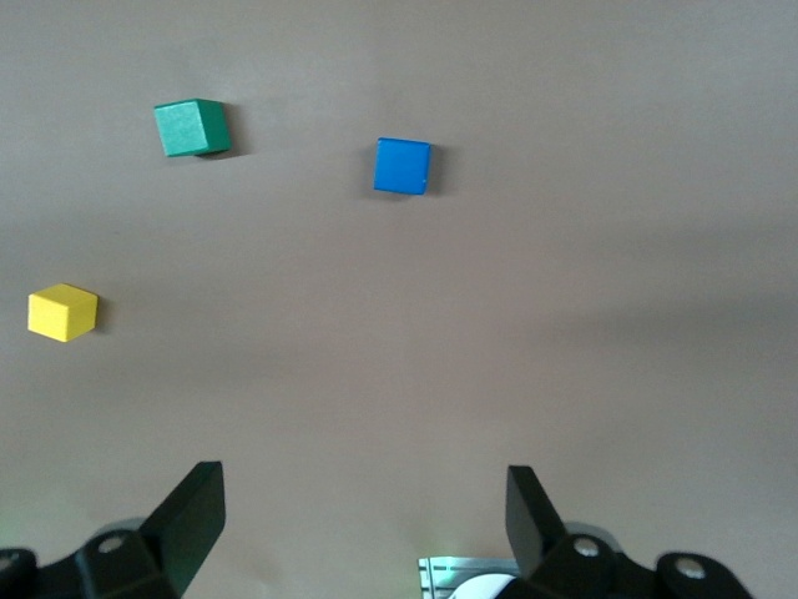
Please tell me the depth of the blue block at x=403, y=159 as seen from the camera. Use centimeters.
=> 46.7 cm
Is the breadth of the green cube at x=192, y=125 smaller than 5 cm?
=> no
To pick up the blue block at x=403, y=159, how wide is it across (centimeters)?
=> 5.1 cm
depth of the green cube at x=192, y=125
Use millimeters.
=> 475 mm
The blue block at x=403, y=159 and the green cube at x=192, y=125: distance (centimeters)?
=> 21.2 cm
